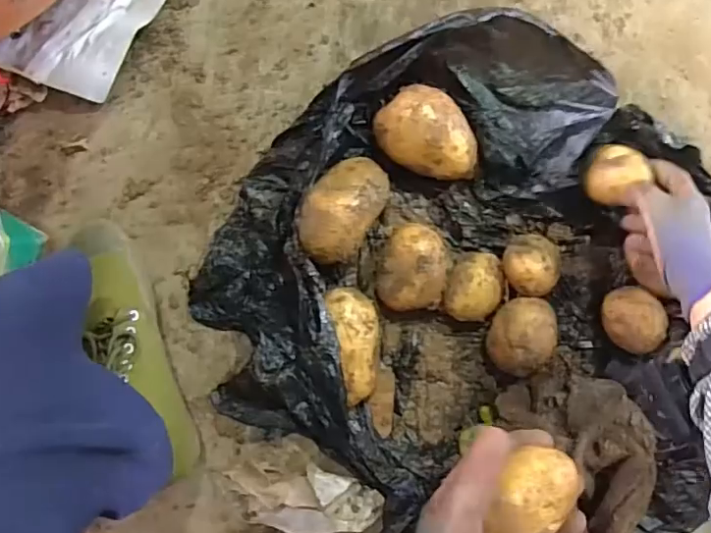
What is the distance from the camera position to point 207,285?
544 millimetres

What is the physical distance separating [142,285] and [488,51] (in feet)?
1.265

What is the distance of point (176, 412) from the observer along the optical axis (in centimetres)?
52.5

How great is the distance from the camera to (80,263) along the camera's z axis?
0.422m

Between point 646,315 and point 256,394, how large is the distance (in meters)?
0.379

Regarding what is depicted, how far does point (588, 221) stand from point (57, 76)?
0.562m

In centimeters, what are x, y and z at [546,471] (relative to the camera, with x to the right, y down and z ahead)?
(10.1, 11.0, 30.1)

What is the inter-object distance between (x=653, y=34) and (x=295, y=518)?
650 mm

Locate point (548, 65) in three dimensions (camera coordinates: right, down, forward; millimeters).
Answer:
(176, -201, 547)

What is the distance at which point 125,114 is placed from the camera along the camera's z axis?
22.23 inches

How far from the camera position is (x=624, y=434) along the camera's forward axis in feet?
1.731

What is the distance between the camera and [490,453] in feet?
0.995

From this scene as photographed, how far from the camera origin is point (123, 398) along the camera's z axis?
429 mm

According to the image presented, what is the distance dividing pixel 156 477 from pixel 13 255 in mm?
282

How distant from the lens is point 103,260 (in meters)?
0.525

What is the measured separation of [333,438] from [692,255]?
1.140 feet

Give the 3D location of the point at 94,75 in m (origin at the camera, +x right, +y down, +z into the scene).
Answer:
(-0.263, -0.193, 0.539)

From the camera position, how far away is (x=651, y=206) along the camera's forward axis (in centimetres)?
45.5
